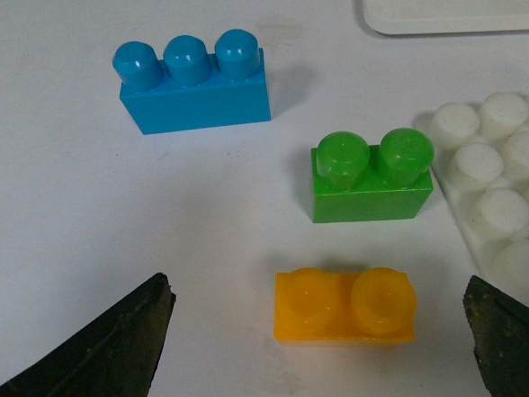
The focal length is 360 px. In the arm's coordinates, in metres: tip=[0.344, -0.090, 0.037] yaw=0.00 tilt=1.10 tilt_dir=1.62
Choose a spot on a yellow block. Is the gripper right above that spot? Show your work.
Yellow block: at (345, 306)
Where the gripper would land: (313, 345)
Gap right in the image ≈ 0.014 m
Gap up in the image ≈ 0.014 m
Image right, in the arm's axes = (cos(yaw), sin(yaw)) = (cos(0.00), sin(0.00)) = (1.000, 0.000)
Image up, in the arm's axes = (-sin(yaw), cos(yaw)) = (0.000, 1.000)
Move = gap right × image right + gap up × image up = 0.014 × (1.000, 0.000) + 0.014 × (0.000, 1.000) = (0.014, 0.014) m
Target = tip + move = (0.344, -0.090) + (0.014, 0.014) = (0.358, -0.076) m
Distance to move = √(0.014² + 0.014²) = 0.01980 m
Lined up (within 0.02 m)? 0.01980 < 0.02, so yes
